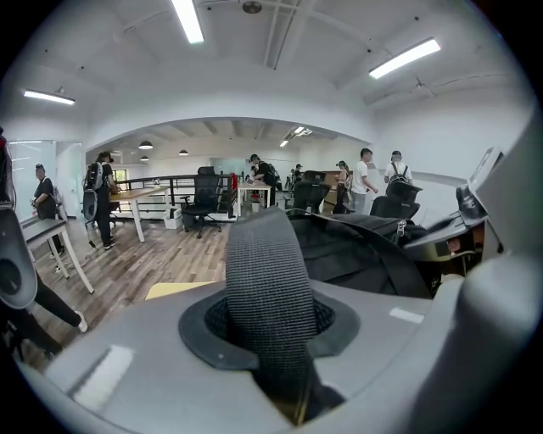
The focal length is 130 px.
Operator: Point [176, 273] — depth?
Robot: I'd estimate 1180 mm.
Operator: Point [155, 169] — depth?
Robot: I'd estimate 4688 mm.
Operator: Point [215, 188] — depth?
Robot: I'd estimate 2247 mm.
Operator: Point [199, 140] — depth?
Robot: I'd estimate 4735 mm.
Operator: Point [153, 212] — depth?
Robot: I'd estimate 2499 mm.
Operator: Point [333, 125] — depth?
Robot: I'd estimate 2447 mm.
